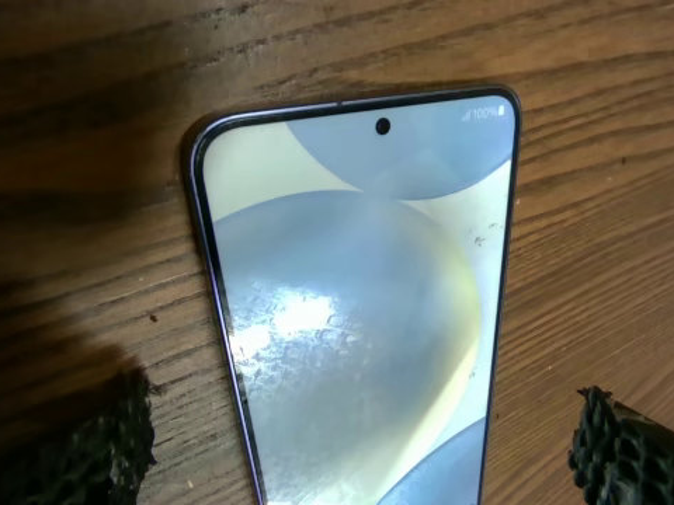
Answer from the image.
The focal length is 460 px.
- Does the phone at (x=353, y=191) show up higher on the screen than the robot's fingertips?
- Yes.
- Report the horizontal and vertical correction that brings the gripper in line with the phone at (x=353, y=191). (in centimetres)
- 0.2 cm to the left and 4.3 cm up, roughly.
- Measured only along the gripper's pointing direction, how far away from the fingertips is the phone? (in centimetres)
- About 1.8 cm, forward only.
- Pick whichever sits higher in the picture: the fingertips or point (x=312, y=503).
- In the picture, the fingertips appear higher than point (x=312, y=503).
